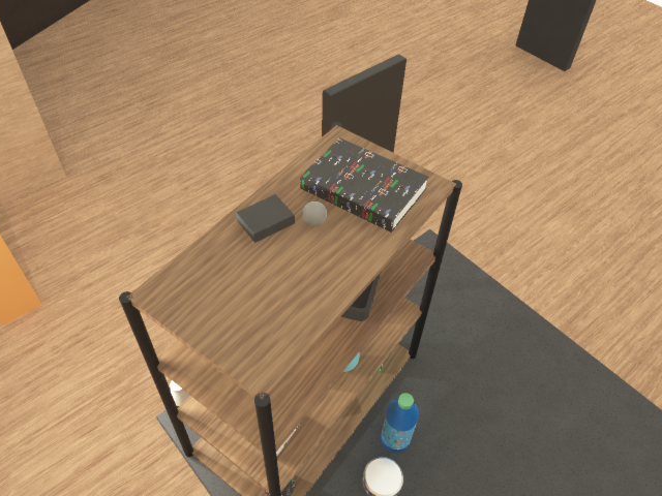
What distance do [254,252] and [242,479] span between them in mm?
600

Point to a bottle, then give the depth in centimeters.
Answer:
(399, 423), 121.0 centimeters

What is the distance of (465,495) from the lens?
4.124ft

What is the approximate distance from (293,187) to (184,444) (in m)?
0.620

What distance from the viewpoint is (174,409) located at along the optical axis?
3.676ft

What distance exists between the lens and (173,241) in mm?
2834

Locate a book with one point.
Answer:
[364,184]

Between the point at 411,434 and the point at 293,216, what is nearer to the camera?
the point at 293,216

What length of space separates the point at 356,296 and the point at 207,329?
0.720 feet

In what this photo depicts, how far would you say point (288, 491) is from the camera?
1201 millimetres

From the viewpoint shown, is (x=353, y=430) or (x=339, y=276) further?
(x=353, y=430)

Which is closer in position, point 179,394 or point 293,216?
point 293,216

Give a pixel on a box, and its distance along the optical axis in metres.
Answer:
[265,218], 0.930 metres

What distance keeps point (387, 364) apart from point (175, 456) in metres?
1.118

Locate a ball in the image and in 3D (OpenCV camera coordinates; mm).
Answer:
[314,213], at (-25, -55, 922)

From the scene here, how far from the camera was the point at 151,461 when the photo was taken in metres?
2.146

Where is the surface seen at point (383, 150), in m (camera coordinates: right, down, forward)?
(0.096, -0.180, 1.079)

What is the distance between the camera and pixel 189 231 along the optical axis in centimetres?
287.5

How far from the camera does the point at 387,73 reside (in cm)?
270.1

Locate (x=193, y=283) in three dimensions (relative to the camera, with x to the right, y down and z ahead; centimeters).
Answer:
(-20.3, 5.3, 87.0)

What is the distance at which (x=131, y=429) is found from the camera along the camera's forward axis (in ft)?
7.289
